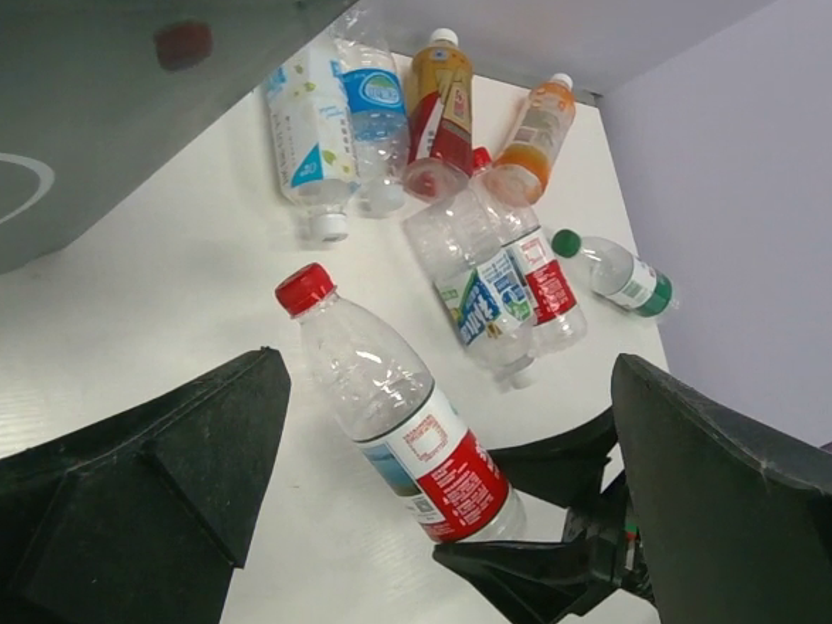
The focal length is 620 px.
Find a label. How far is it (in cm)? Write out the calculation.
Position in the image: (434, 465)
Endpoints: (401, 498), (477, 443)
Span in pixels = sqrt((477 - 401)**2 + (498 - 443)**2) = 94 px
Actual span ~ 5.7 cm
Distance = focal length * actual span / span in pixels = 620 * 5.7 / 94 = 37.6 cm
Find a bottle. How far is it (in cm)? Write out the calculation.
Position in the image: (406, 429)
Endpoints: (296, 274), (485, 539)
Span in pixels = sqrt((485 - 296)**2 + (539 - 274)**2) = 325 px
Actual span ~ 19.8 cm
Distance = focal length * actual span / span in pixels = 620 * 19.8 / 325 = 37.8 cm
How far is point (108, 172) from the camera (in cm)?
24.1
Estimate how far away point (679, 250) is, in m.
0.882
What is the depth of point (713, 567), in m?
0.086
